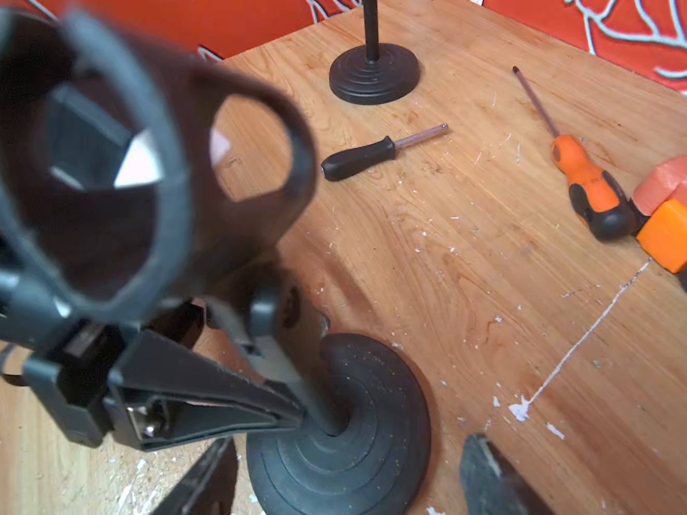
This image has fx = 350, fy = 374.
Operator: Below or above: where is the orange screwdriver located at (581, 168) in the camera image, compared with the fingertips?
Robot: In the camera image, the orange screwdriver located at (581, 168) is above the fingertips.
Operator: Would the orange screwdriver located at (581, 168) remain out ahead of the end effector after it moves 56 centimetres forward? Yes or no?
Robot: No.
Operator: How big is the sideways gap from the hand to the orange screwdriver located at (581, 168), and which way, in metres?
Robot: That's 0.192 metres to the right.
